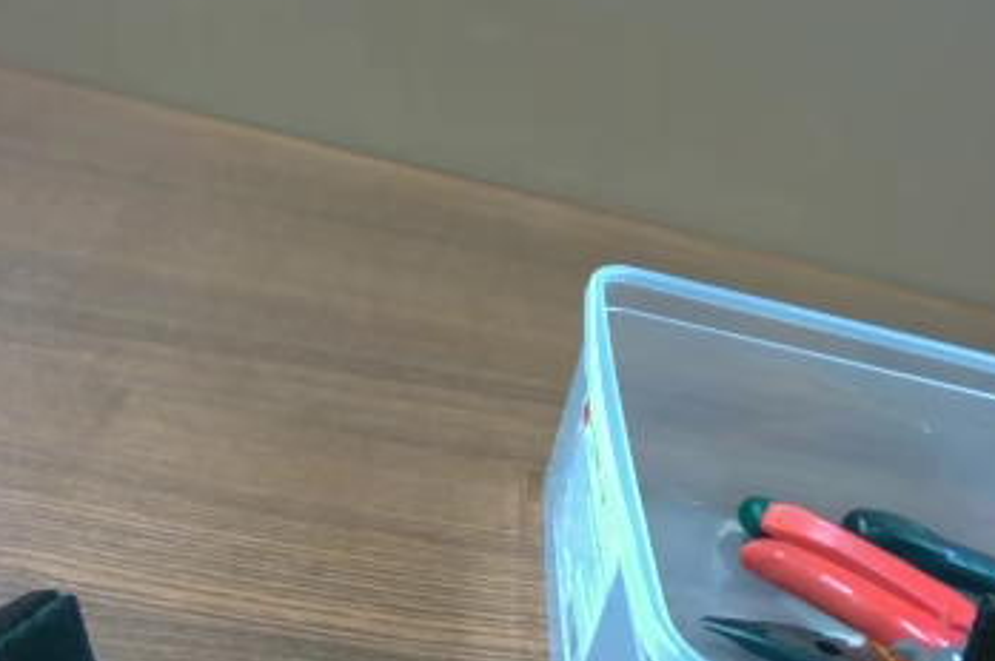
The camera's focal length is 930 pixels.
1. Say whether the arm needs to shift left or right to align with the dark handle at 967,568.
Right
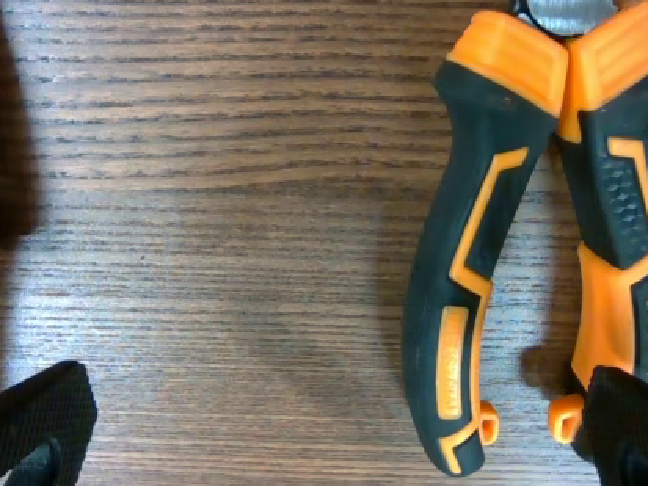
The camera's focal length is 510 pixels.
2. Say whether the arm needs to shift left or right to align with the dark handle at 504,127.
Right
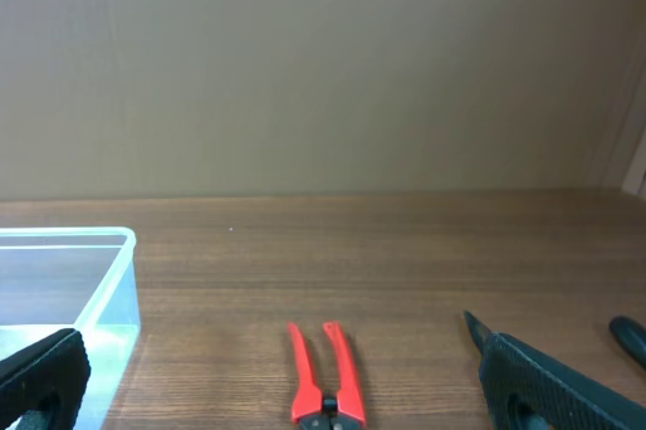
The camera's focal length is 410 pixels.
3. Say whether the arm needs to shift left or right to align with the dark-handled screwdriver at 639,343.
Right
